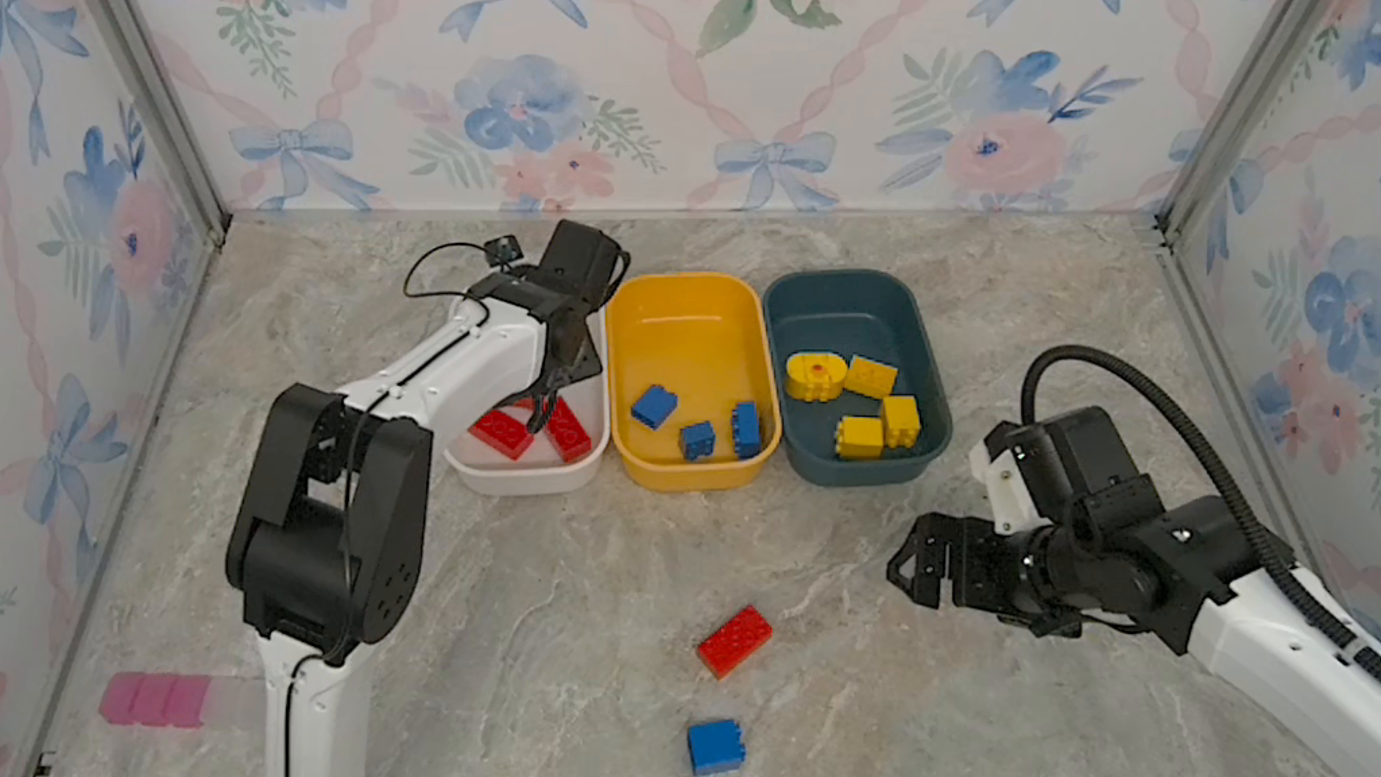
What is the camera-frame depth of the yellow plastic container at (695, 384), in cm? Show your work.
Opposite edges: (695, 273), (695, 495)
Physical size ≈ 23.8 cm
Size in pixels = 495 - 273 = 222 px
Focal length ≈ 1010 px
Depth = focal length * physical size / size in pixels = 1010 * 23.8 / 222 = 108.3 cm
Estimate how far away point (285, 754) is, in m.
0.603
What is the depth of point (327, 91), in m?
1.130
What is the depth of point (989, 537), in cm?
73.0
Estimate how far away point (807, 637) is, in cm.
90.5
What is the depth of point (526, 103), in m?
1.149
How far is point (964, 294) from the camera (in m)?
1.162
